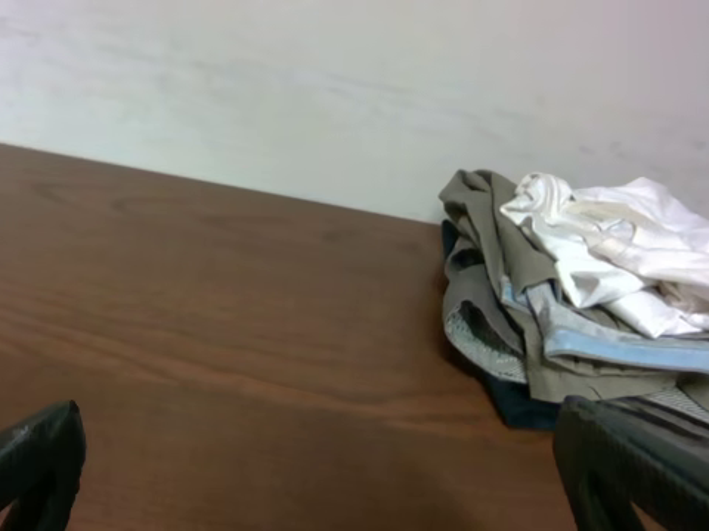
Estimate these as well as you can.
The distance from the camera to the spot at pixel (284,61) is 0.537 m.
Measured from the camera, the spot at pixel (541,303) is 0.339 m away.
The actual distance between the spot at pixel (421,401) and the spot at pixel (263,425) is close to 0.118 m.
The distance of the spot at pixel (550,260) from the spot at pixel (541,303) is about 0.043 m.
